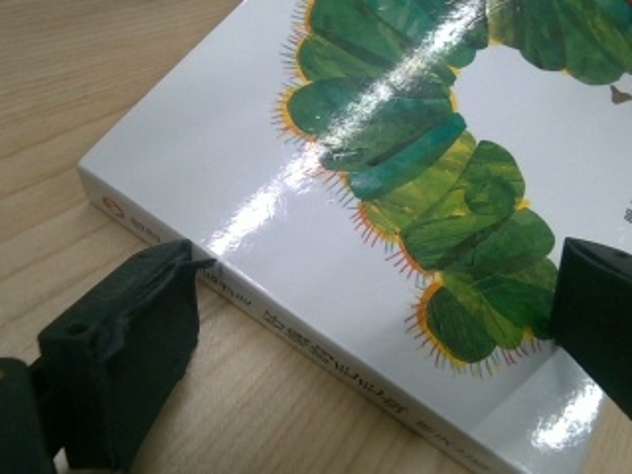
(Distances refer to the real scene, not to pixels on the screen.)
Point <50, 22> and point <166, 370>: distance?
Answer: Approximately 12.5 cm.
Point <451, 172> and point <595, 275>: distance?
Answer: Approximately 3.9 cm.
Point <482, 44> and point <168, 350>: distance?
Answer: Approximately 11.8 cm.
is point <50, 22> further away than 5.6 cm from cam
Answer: Yes.
